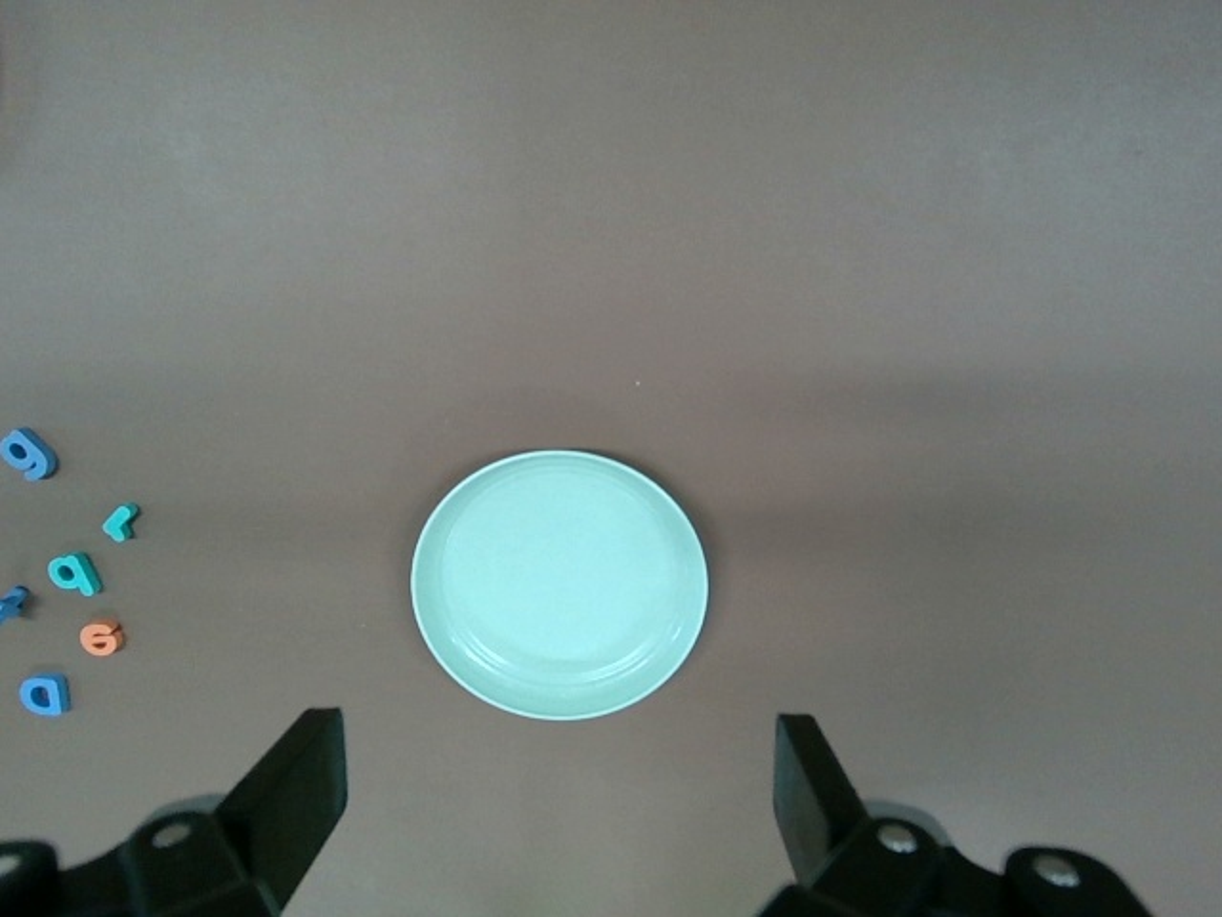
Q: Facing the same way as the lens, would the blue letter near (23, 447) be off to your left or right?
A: left
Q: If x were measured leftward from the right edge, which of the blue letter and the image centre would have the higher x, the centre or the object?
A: the object
